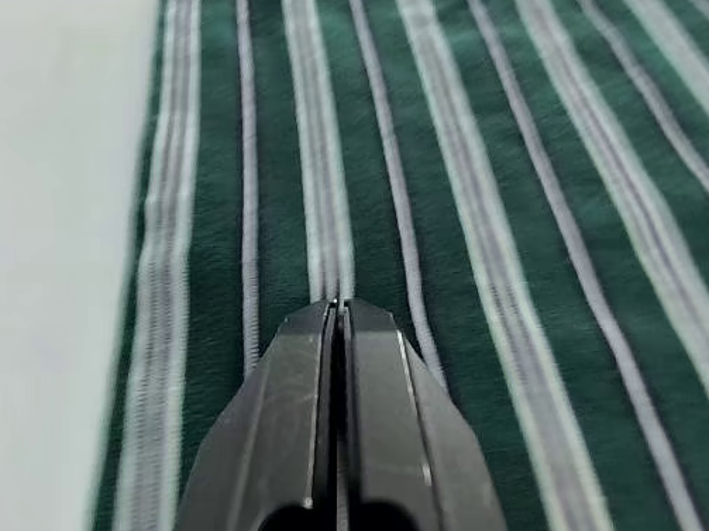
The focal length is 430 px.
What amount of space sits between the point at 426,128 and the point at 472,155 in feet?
0.055

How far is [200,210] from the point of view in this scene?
0.377ft

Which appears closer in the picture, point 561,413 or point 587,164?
point 561,413

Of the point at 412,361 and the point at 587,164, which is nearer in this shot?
the point at 412,361

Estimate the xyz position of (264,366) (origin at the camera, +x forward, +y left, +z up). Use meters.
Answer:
(0.069, 0.015, -0.017)

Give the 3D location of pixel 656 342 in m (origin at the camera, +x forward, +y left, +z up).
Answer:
(0.102, -0.071, -0.018)

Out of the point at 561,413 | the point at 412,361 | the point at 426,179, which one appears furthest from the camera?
the point at 426,179

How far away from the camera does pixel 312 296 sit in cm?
10.3

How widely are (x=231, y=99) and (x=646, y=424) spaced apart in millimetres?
141

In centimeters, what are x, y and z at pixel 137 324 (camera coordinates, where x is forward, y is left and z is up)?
(10.2, 5.2, -1.4)

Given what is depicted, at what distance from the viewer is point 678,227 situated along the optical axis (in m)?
0.115

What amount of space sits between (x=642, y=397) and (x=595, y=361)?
0.039ft

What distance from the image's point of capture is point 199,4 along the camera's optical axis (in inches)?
6.37

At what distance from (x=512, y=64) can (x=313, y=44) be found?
7.0cm

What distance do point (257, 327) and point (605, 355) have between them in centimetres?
8.1

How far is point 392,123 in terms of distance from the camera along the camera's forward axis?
13.3 cm

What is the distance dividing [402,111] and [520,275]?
0.063 m

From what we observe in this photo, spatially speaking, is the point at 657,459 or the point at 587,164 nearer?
the point at 657,459

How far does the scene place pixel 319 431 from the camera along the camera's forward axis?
0.195 feet

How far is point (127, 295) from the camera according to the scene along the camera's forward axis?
0.348ft

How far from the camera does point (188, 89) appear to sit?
0.455 feet

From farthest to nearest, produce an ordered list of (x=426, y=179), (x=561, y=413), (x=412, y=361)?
1. (x=426, y=179)
2. (x=561, y=413)
3. (x=412, y=361)

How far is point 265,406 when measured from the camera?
62 millimetres
